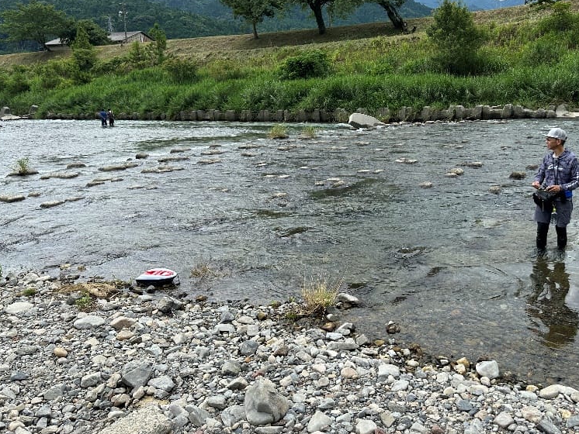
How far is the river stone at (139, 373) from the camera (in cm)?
451.2
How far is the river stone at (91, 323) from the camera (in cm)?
571.9
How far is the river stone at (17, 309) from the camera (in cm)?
621.9
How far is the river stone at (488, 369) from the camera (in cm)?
468.8
